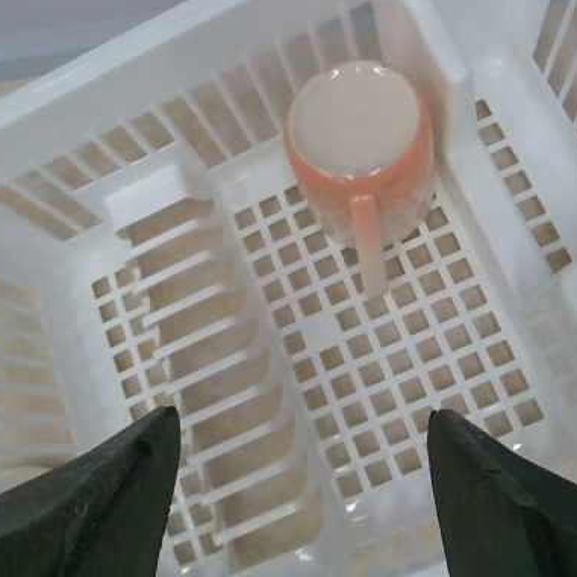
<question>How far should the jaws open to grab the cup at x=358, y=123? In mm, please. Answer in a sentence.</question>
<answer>The width of the cup at x=358, y=123 is 75 mm.</answer>
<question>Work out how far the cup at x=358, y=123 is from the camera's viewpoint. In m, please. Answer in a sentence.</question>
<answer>From the viewpoint of this photo, the cup at x=358, y=123 is 0.322 m away.</answer>
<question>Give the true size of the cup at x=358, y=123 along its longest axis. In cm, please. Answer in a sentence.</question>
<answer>The estimate for the length of the cup at x=358, y=123 is 11.0 cm.</answer>
